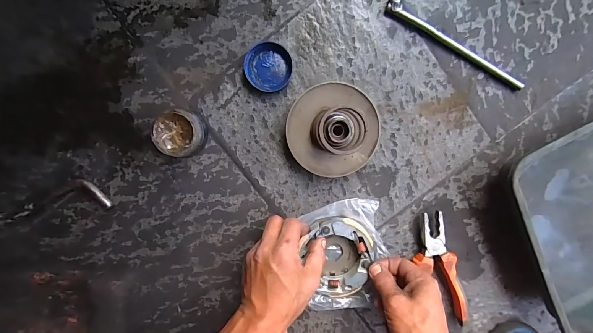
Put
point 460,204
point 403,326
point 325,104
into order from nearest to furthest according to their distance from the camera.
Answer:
point 403,326, point 325,104, point 460,204

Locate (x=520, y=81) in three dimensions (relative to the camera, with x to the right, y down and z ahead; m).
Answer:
(0.299, -0.114, 0.401)

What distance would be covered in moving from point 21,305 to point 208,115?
34.8 centimetres

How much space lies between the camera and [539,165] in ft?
1.340

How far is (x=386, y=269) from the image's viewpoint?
1.298ft

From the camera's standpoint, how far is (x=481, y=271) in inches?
17.31

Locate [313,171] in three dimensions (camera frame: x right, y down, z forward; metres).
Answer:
(0.023, 0.007, 0.393)

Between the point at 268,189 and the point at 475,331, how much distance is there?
0.378 meters

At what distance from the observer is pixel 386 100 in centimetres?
40.6

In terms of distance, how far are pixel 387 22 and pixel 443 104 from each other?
133mm

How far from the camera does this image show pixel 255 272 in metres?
0.347

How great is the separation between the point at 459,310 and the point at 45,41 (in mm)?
669

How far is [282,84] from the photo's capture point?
1.291 feet

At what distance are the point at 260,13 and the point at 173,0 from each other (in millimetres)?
112

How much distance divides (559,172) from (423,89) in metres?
0.221

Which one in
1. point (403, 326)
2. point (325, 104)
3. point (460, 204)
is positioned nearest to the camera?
point (403, 326)

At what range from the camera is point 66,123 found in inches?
15.67

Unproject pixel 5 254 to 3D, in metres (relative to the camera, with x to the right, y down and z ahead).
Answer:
(-0.394, 0.120, 0.407)

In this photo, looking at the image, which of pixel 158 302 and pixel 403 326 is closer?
pixel 403 326

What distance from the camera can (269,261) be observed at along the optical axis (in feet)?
1.112

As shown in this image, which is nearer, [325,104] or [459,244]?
[325,104]

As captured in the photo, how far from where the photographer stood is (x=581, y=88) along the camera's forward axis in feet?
1.342

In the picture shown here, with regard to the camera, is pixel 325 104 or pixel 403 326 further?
pixel 325 104
